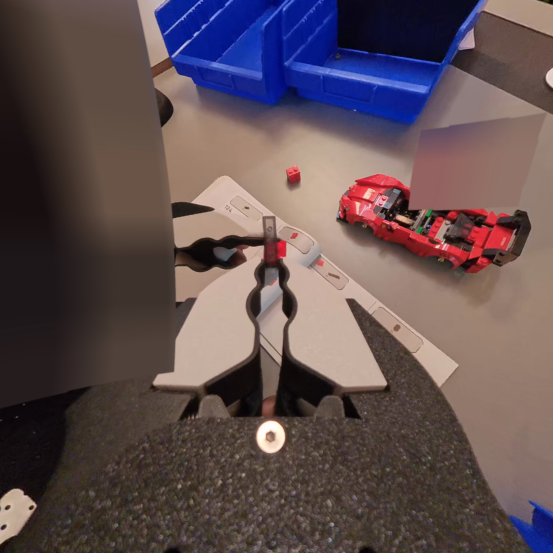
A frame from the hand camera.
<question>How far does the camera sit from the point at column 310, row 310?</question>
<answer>9.0cm</answer>
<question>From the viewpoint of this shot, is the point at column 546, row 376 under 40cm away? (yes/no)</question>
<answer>yes</answer>
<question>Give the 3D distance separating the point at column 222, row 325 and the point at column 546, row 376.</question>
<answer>30.2cm</answer>
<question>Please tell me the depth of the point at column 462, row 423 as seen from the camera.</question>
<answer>21.0cm</answer>
